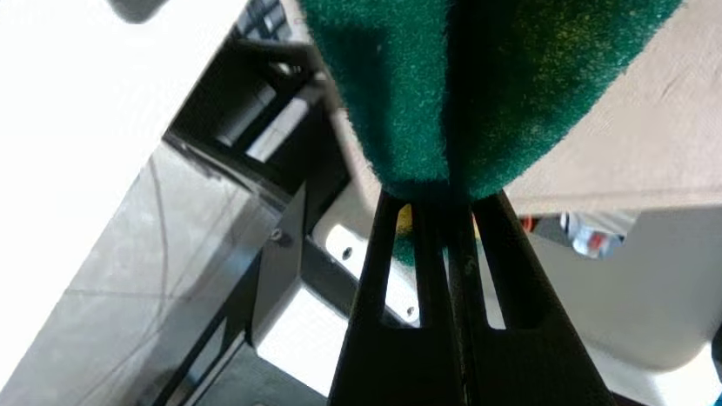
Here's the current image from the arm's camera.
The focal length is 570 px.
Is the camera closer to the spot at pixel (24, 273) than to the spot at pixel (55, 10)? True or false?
false
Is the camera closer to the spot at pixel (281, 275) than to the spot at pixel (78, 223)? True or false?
false
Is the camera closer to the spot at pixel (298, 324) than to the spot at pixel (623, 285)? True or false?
false
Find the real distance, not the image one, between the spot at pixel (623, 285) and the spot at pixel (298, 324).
20.4 cm
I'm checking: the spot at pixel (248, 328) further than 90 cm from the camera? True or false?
false
